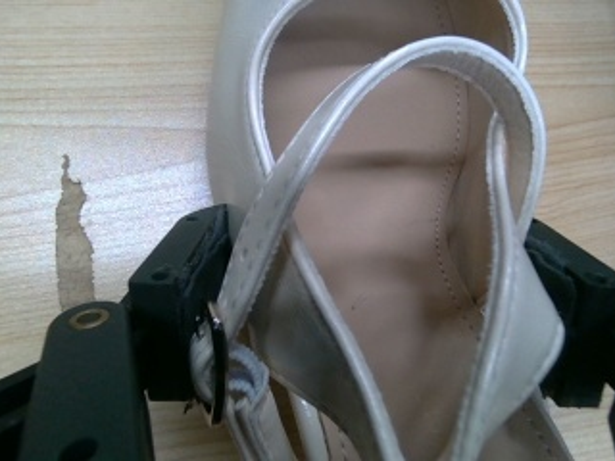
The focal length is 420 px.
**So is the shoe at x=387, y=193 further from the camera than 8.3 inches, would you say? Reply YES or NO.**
NO

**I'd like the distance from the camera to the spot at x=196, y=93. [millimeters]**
123 millimeters

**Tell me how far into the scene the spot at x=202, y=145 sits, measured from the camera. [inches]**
4.8 inches

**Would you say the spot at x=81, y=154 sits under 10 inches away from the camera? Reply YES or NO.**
YES

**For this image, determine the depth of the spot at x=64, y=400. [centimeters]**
5.1 centimeters

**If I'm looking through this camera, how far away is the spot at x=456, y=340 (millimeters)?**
103 millimeters

